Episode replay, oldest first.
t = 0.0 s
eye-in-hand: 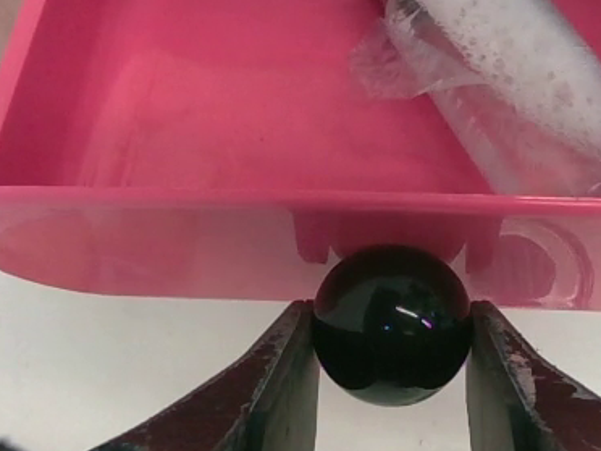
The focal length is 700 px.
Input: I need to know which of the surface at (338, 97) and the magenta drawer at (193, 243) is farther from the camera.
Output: The surface at (338, 97) is further.
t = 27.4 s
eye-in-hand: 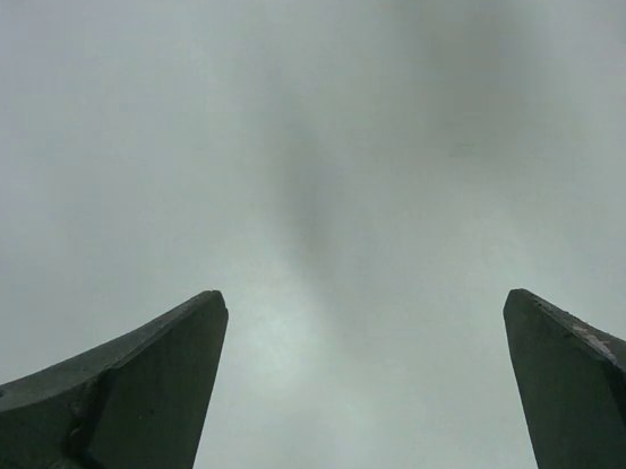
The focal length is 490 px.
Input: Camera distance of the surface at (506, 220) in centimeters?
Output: Around 26.7 centimeters.
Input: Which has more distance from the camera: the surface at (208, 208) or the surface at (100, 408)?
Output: That would be the surface at (208, 208).
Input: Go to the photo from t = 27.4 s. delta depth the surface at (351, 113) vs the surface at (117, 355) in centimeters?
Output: 17.1 centimeters, approximately.
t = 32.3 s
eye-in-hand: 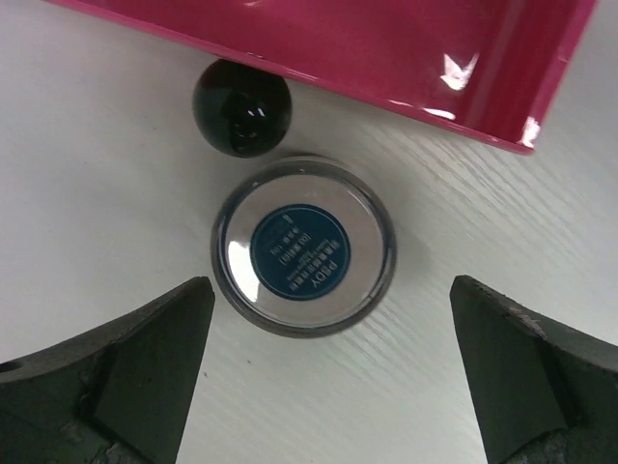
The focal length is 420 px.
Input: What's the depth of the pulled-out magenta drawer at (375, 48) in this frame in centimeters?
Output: Looks like 14.2 centimeters.
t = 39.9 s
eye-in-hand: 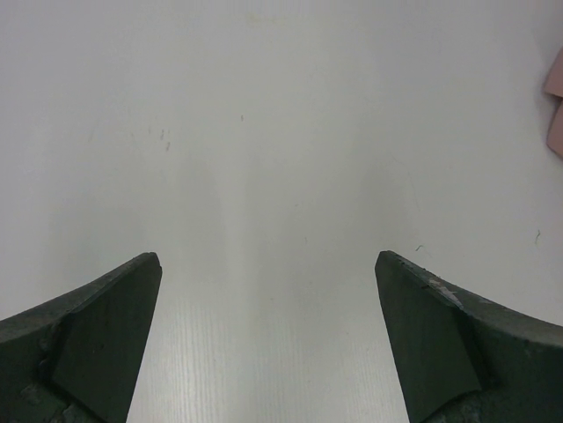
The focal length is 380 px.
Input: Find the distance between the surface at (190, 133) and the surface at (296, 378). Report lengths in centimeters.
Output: About 28.5 centimeters.
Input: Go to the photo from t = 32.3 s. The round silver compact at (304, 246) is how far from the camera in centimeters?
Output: Roughly 14.1 centimeters from the viewpoint.
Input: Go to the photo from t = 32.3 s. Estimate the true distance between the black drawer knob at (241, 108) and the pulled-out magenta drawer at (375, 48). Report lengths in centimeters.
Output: They're about 5.5 centimeters apart.
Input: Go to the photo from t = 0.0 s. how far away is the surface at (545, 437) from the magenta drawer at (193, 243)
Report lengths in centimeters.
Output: Estimated: 8.3 centimeters.
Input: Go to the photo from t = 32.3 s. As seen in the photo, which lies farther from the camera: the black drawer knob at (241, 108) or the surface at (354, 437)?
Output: The surface at (354, 437) lies farther out.
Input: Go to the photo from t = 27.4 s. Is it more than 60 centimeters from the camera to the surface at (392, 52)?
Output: No
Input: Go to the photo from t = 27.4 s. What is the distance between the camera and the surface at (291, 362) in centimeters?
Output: I'd say 28.4 centimeters.
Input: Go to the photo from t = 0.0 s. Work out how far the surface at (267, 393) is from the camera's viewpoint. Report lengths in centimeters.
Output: 9.5 centimeters or so.
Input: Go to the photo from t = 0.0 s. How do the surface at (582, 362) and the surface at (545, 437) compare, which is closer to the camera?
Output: That's the surface at (545, 437).
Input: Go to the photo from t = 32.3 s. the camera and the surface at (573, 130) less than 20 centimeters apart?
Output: Yes
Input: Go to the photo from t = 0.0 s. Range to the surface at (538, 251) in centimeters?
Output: Approximately 12.7 centimeters.
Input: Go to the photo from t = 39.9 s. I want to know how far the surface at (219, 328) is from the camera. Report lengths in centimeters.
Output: About 37.9 centimeters.
